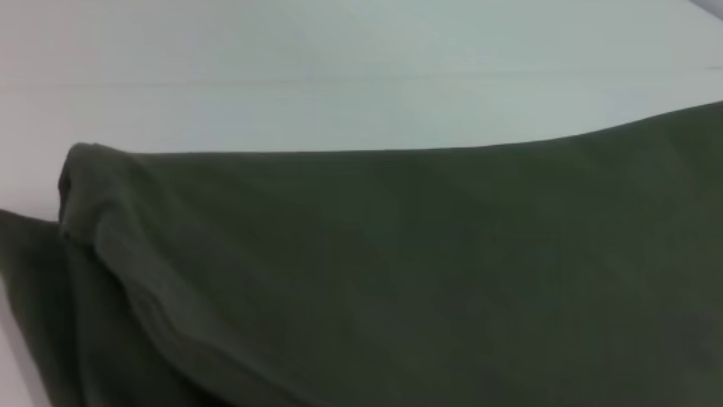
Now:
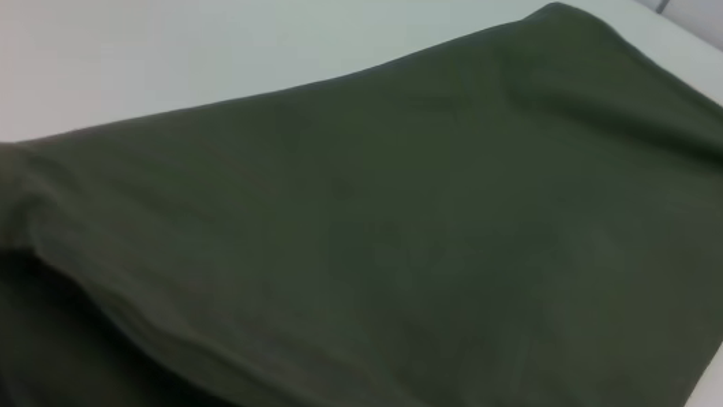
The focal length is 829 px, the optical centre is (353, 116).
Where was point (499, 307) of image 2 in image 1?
out of view
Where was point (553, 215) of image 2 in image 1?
out of view
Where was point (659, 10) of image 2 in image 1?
out of view
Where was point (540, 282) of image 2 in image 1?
out of view
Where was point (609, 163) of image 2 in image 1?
out of view
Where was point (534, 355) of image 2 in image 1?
out of view
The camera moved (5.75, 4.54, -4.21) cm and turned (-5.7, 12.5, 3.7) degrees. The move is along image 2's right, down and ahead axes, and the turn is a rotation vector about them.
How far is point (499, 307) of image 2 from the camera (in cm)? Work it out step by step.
In image 1: out of view, so can't triangulate
Depth ≈ 34.7 cm
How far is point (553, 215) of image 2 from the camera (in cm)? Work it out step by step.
In image 1: out of view, so can't triangulate
Depth ≈ 43.0 cm
